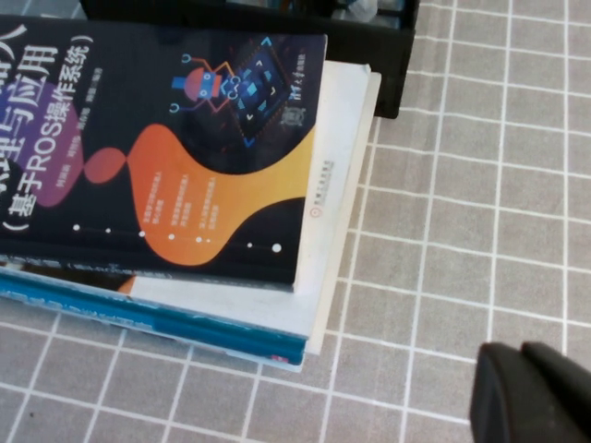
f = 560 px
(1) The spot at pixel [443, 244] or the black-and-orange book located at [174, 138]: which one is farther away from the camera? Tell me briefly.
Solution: The spot at pixel [443, 244], by depth.
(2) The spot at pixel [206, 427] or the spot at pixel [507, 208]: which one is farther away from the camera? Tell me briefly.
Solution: The spot at pixel [507, 208], by depth.
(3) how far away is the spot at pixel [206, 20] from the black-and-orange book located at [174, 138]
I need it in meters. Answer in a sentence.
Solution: It's about 0.120 m.
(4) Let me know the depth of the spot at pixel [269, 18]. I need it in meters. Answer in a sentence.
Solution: The camera is 0.391 m from the spot at pixel [269, 18].
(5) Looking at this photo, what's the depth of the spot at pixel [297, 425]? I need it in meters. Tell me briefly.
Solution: 0.357 m.
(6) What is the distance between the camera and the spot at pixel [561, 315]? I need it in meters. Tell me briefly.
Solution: 0.383 m or so.
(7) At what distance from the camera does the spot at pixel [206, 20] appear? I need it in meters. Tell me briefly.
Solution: Somewhere near 0.407 m.
